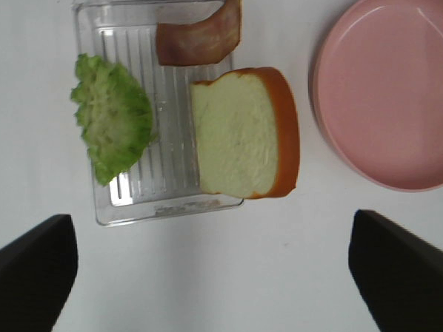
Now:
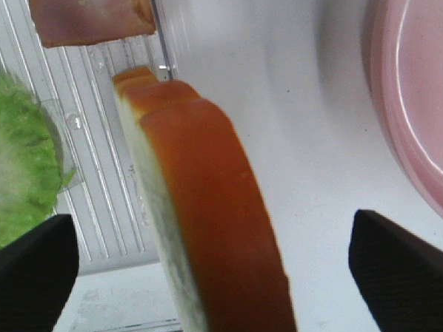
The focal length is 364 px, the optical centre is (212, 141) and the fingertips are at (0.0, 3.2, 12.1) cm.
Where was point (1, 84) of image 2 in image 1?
[130, 80]
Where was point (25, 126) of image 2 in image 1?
[137, 104]
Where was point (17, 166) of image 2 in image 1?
[128, 126]
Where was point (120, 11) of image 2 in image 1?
[200, 52]
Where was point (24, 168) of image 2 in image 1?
[132, 127]
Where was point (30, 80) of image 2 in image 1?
[142, 82]
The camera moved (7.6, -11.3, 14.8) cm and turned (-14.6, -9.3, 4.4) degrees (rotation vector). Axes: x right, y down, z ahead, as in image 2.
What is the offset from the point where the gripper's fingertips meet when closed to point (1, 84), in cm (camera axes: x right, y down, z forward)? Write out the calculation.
In image 1: (130, 80)
Lens distortion: small
With the camera's turn undone = (130, 80) rotated by (14.6, 9.3, -4.4) degrees = (178, -14)
Parallax in x = 178 - 1 = 177 px
Pixels from centre = 178 - 212 = -34 px
Depth = (focal length * move right - pixels from centre * move ahead) / parallax = (364 * 7.6 - (-34) * 14.8) / 177 = (2766.4 - (-503.2)) / 177 = 3269.6 / 177 = 18.5 cm
Right of the camera = (x - centre x) * depth / focal length = (1 - 212) * 18.5 / 364 = -10.7 cm
Down from the camera = (y - centre y) * depth / focal length = (84 - 141) * 18.5 / 364 = -2.9 cm
Offset = (right, down, depth) - fingertips = (-10.7, -2.9, 18.5) - (0.0, 3.2, 12.1) = (-10.7, -6.1, 6.4) cm
Between the fingers? no
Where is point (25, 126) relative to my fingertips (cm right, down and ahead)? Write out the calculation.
In image 1: (137, 104)
Lens distortion: small
With the camera's turn undone = (137, 104) rotated by (14.6, 9.3, -4.4) degrees = (188, 11)
Parallax in x = 188 - 25 = 163 px
Pixels from centre = 188 - 212 = -24 px
Depth = (focal length * move right - pixels from centre * move ahead) / parallax = (364 * 7.6 - (-24) * 14.8) / 163 = (2766.4 - (-355.2)) / 163 = 3121.6 / 163 = 19.2 cm
Right of the camera = (x - centre x) * depth / focal length = (25 - 212) * 19.2 / 364 = -9.9 cm
Down from the camera = (y - centre y) * depth / focal length = (126 - 141) * 19.2 / 364 = -0.8 cm
Offset = (right, down, depth) - fingertips = (-9.9, -0.8, 19.2) - (0.0, 3.2, 12.1) = (-9.9, -4.0, 7.1) cm
Between the fingers? no
